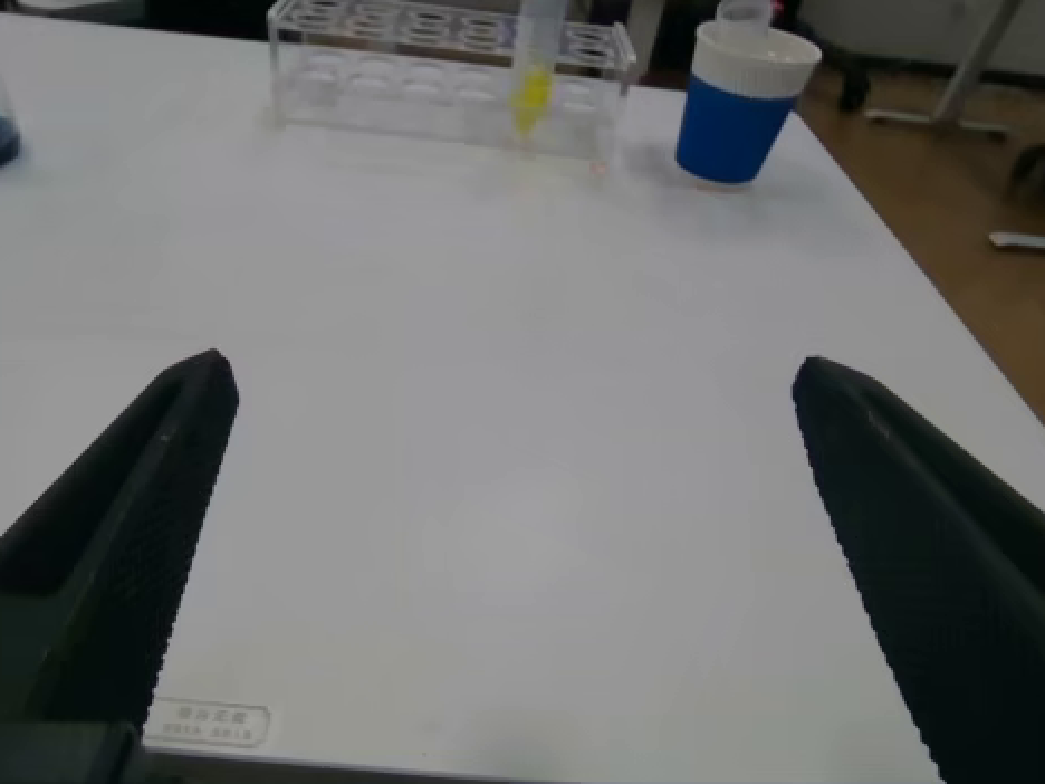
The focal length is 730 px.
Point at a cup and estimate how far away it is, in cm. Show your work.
Location: (751, 70)
Edges: (688, 96), (787, 113)
Size in pixels = sqrt((787 - 688)^2 + (113 - 96)^2) = 100 px
True size ≈ 6.2 cm
Distance = focal length * true size / size in pixels = 730 * 6.2 / 100 = 45.3 cm
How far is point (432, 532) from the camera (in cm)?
26.6
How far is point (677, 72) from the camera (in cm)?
291.3
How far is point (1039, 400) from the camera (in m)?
1.57
